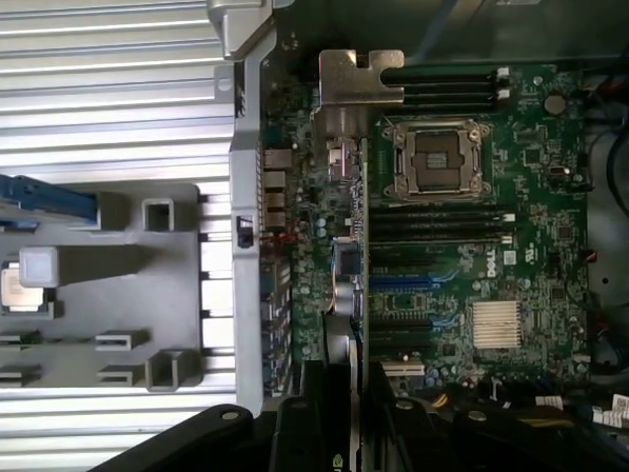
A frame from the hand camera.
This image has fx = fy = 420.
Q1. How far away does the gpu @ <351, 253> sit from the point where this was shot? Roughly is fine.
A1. 0.16 m.

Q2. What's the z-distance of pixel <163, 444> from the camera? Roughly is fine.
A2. 0.09 m.

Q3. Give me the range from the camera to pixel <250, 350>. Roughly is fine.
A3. 0.25 m.

